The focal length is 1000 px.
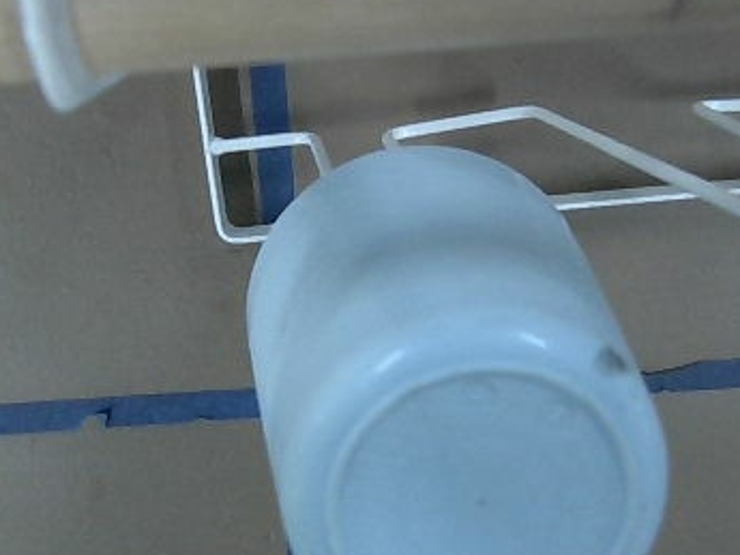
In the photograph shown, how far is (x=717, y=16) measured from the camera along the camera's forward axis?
0.360 ft

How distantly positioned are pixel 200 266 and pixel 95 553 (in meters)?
0.101

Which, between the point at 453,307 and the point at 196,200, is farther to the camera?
the point at 196,200

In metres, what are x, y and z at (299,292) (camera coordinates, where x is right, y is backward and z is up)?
(-0.012, -0.170, -0.003)

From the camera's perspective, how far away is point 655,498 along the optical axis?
0.145m

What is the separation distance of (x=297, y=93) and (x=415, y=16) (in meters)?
0.176

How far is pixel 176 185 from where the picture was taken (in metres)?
0.286

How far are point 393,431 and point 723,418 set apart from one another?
0.210 metres

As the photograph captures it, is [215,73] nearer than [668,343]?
Yes

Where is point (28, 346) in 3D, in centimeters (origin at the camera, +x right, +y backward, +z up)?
(-10.1, -29.7, -2.0)

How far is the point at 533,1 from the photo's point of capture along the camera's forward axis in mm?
108

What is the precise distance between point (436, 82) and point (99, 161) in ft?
0.320

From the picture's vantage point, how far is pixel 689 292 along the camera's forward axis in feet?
0.993

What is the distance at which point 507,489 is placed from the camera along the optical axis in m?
0.141

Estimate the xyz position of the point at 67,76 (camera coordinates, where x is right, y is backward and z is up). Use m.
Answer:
(-0.032, -0.107, 0.021)

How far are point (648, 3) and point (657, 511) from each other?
0.075 meters

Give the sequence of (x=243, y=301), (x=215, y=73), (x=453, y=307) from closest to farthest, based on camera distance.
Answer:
(x=453, y=307) → (x=215, y=73) → (x=243, y=301)

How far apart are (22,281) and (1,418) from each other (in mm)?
44

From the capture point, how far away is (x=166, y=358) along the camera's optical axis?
30.0 cm

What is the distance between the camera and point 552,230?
0.581ft

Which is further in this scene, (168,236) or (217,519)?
(217,519)

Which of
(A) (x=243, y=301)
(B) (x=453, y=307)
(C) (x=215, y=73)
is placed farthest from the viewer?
(A) (x=243, y=301)

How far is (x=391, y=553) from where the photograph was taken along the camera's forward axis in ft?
0.467
